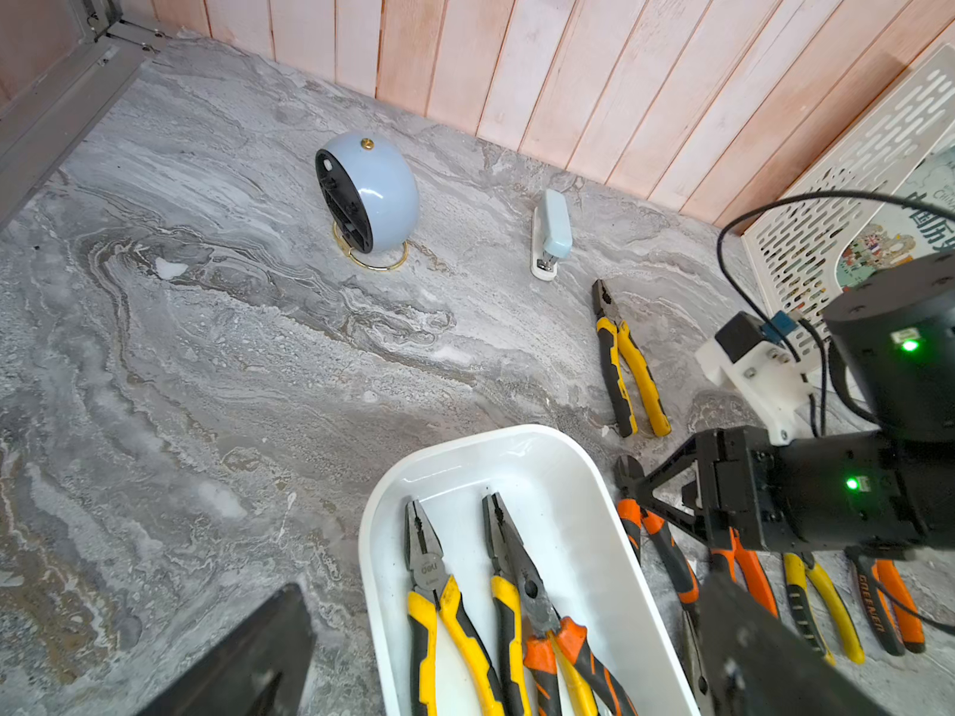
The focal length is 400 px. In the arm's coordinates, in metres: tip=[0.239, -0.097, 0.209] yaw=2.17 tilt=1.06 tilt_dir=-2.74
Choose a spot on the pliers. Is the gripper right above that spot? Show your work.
Pliers: pixel (616, 344)
Where the gripper would land: (400, 619)
Error right in the picture ~ 0.183 m
Error up in the picture ~ 0.227 m
Picture right, in the arm's axes = (cos(yaw), sin(yaw)) = (cos(2.17), sin(2.17)) = (-0.564, 0.826)
Picture up, in the arm's axes = (-sin(yaw), cos(yaw)) = (-0.826, -0.564)
Move = error right * picture right + error up * picture up = 0.183 * (-0.564, 0.826) + 0.227 * (-0.826, -0.564) = (-0.291, 0.023) m
Goal = tip + move = (0.239, -0.097) + (-0.291, 0.023) = (-0.052, -0.074) m
Distance to move = sqrt((-0.291)**2 + 0.023**2) = 0.292 m
Lined up (within 0.02 m)? 0.292 >= 0.02, so no
